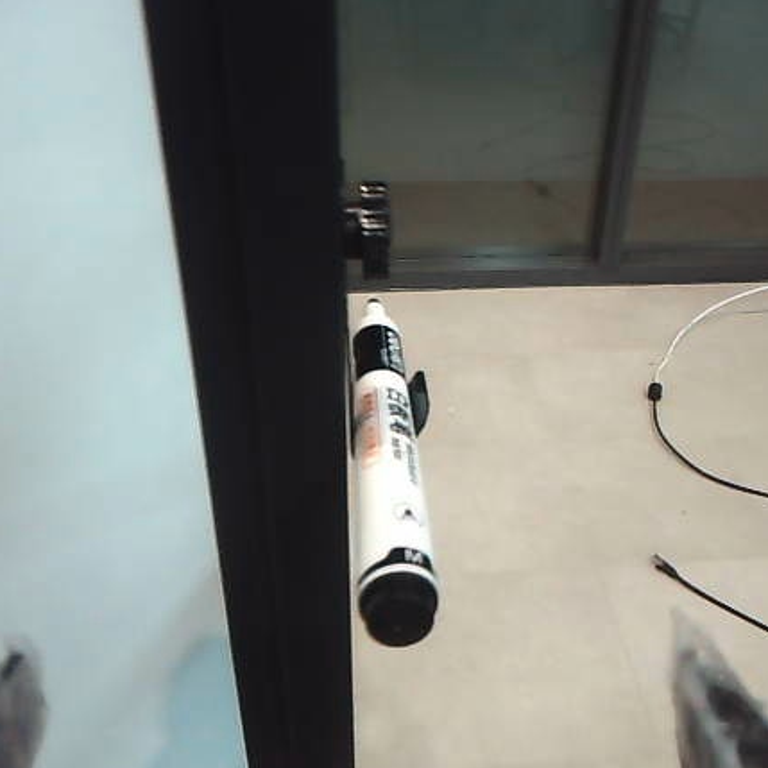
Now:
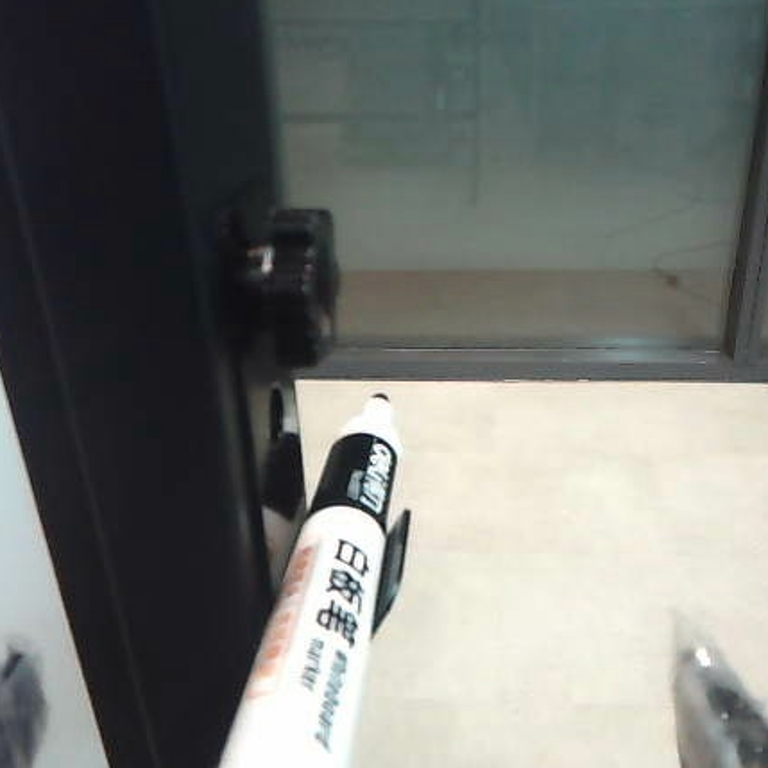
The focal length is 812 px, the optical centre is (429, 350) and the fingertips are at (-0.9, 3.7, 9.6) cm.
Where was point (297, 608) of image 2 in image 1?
[376, 424]
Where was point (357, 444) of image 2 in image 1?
[375, 332]
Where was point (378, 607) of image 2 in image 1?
[416, 425]
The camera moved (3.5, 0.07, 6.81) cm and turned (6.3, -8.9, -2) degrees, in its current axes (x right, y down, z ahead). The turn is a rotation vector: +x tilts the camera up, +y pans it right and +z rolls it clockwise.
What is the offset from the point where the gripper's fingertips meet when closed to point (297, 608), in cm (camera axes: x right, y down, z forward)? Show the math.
Same point in image 1: (376, 424)
Lens distortion: small
With the camera's turn undone = (376, 424) rotated by (-6.3, 8.9, 2) degrees = (498, 516)
Shift in x = 498 − 297 = 201 px
Pixels from centre = 498 − 429 = 69 px
Depth = (focal length × move right − pixels from centre × move ahead) ÷ shift = (812 × 3.5 − 69 × 6.81) ÷ 201 = (2842 − 469.89) ÷ 201 = 2372.11 ÷ 201 = 11.8 cm
Right of the camera = (x − centre x) × depth ÷ focal length = (297 − 429) × 11.8 ÷ 812 = -1.9 cm
Down from the camera = (y − centre y) × depth ÷ focal length = (608 − 350) × 11.8 ÷ 812 = 3.7 cm
From the fingertips = (right, down, depth) − fingertips = (-1.9, 3.7, 11.8) − (-0.9, 3.7, 9.6) = (-1.0, 0.0, 2.2) cm
Is that point where the fingertips would close? no
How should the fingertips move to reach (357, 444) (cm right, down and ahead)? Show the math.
Same point in image 1: (375, 332)
Lens distortion: small
With the camera's turn undone = (375, 332) rotated by (-6.3, 8.9, 2) degrees = (501, 422)
Shift in x = 501 − 357 = 144 px
Pixels from centre = 501 − 429 = 72 px
Depth = (focal length × move right − pixels from centre × move ahead) ÷ shift = (812 × 3.5 − 72 × 6.81) ÷ 144 = (2842 − 490.32) ÷ 144 = 2351.68 ÷ 144 = 16.3 cm
Right of the camera = (x − centre x) × depth ÷ focal length = (357 − 429) × 16.3 ÷ 812 = -1.4 cm
Down from the camera = (y − centre y) × depth ÷ focal length = (444 − 350) × 16.3 ÷ 812 = 1.9 cm
From the fingertips = (right, down, depth) − fingertips = (-1.4, 1.9, 16.3) − (-0.9, 3.7, 9.6) = (-0.5, -1.8, 6.7) cm
Is that point where the fingertips would close? no
